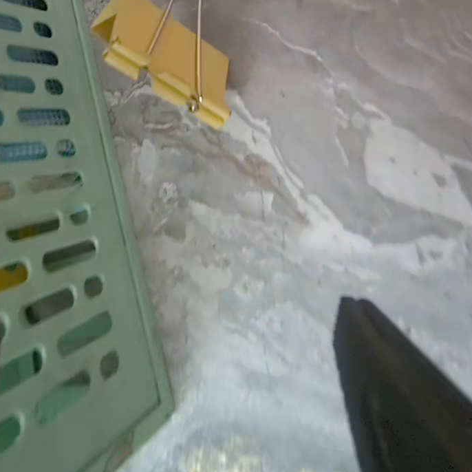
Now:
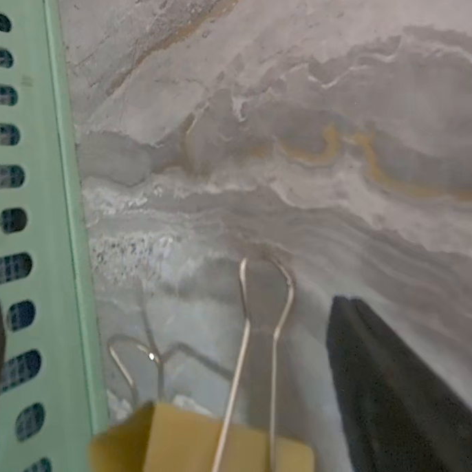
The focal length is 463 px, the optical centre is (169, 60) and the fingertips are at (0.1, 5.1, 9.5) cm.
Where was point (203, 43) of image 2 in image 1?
out of view
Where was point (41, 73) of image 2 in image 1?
out of view
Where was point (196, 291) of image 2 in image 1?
[156, 1]
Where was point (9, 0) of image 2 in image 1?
out of view
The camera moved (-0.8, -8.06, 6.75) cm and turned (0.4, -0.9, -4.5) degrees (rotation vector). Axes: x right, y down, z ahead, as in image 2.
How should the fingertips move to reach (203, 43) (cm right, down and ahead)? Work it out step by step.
Match in image 1: out of view, so can't triangulate
Depth ≈ 13.8 cm
Right of the camera = (x - centre x) * depth / focal length = (203 - 169) * 13.8 / 463 = 1.0 cm
Down from the camera = (y - centre y) * depth / focal length = (43 - 60) * 13.8 / 463 = -0.5 cm
Offset = (right, down, depth) - fingertips = (1.0, -0.5, 13.8) - (0.1, 5.1, 9.5) = (0.9, -5.6, 4.3) cm
Would the fingertips close on that exact spot? no
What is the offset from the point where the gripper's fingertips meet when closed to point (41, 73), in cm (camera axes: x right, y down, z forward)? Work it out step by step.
Match in image 1: out of view, so can't triangulate
Depth ≈ 16.0 cm
Right of the camera = (x - centre x) * depth / focal length = (41 - 169) * 16.0 / 463 = -4.4 cm
Down from the camera = (y - centre y) * depth / focal length = (73 - 60) * 16.0 / 463 = 0.4 cm
Offset = (right, down, depth) - fingertips = (-4.4, 0.4, 16.0) - (0.1, 5.1, 9.5) = (-4.5, -4.7, 6.5) cm
Would the fingertips close on that exact spot? no
